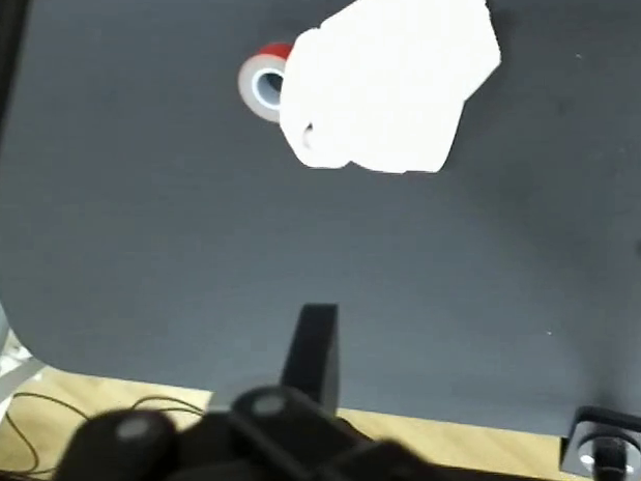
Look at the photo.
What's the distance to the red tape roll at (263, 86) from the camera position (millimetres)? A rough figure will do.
approximately 570 millimeters
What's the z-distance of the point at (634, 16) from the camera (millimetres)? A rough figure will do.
approximately 476 millimeters
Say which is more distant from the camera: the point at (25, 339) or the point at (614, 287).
the point at (25, 339)
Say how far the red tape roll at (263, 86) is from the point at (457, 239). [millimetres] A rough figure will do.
approximately 196 millimeters
